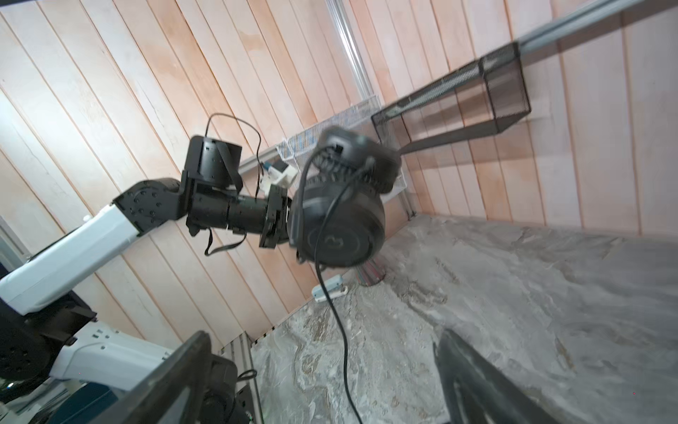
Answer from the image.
Query: Which lies at the greater depth: the spot at pixel x=508, y=35 or the spot at pixel x=95, y=261?
Result: The spot at pixel x=508, y=35
Query: In the actual world, the spot at pixel x=112, y=215 is how far from the spot at pixel x=95, y=261?
Result: 6.6 centimetres
Query: Which of the two, the spot at pixel x=275, y=123 or the spot at pixel x=47, y=254, is further from the camera?
Result: The spot at pixel x=275, y=123
Query: For this image, determine the depth of the spot at pixel x=277, y=136.
Result: 76.2 centimetres
